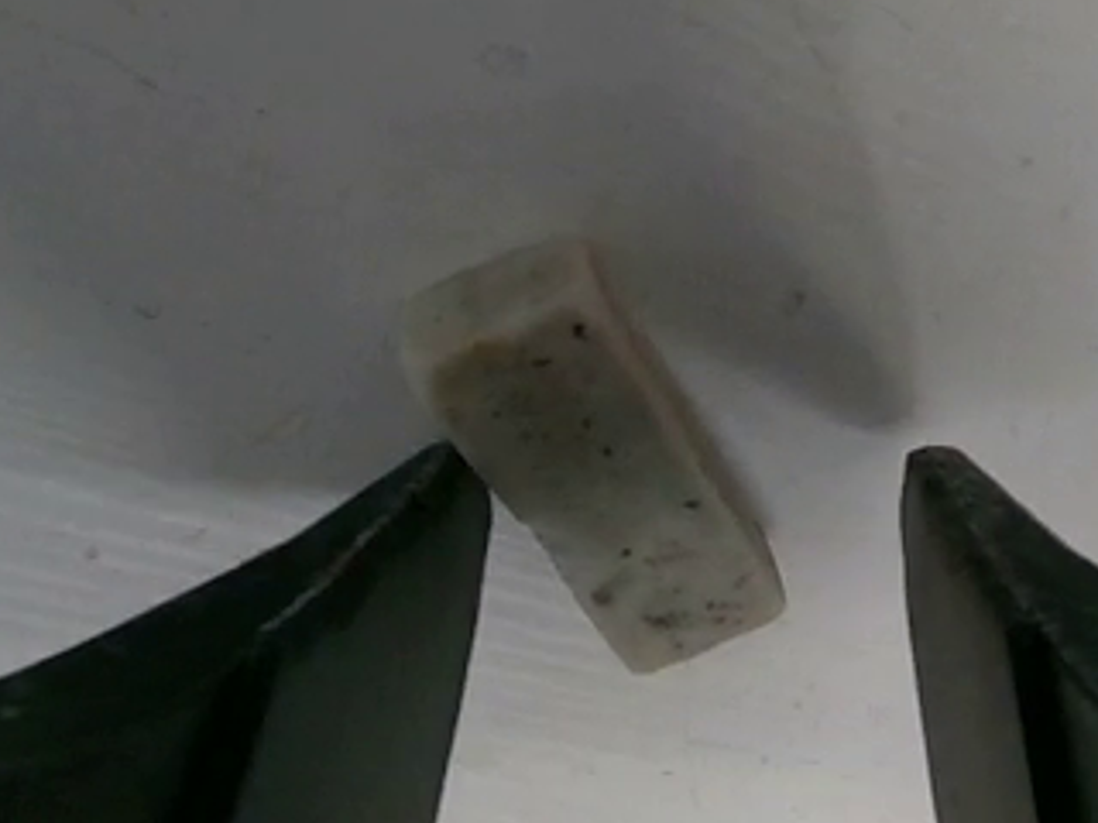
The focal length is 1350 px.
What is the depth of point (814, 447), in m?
0.16
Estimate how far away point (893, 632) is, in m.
0.18
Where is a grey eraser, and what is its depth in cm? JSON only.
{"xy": [561, 402], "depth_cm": 13.3}
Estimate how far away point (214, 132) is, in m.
0.12
